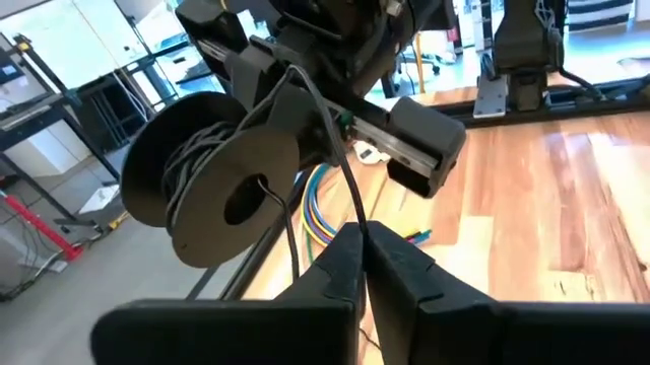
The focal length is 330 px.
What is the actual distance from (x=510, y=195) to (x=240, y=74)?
400mm

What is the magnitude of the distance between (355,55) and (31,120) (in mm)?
3215

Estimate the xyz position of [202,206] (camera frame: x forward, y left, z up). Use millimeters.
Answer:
(126, 48, -8)

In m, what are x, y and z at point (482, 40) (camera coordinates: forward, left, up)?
(2.797, -1.331, 1.252)

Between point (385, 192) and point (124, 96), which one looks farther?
point (124, 96)

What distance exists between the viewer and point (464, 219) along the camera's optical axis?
0.434 meters

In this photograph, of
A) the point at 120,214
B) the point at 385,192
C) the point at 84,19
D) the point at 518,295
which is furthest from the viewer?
the point at 84,19

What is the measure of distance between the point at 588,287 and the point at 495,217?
125 millimetres

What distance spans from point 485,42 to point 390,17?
3.113 meters

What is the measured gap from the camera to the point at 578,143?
471 mm

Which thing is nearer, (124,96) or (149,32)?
(149,32)

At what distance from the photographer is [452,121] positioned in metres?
0.142

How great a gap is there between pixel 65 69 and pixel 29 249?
1.877 m

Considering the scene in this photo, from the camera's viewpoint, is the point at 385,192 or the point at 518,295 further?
the point at 385,192

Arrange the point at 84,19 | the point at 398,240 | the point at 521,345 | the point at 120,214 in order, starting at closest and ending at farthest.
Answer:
the point at 521,345 → the point at 398,240 → the point at 120,214 → the point at 84,19

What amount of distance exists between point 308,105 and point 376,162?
0.454m

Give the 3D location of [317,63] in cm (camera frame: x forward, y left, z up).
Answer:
(17.1, 0.5, 6.4)

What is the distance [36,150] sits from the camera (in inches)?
133.88

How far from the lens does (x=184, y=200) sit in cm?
11.7

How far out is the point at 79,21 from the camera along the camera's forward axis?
10.902 ft

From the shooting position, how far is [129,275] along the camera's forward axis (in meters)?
2.093

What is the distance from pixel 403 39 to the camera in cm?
19.8

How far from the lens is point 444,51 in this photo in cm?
296.4
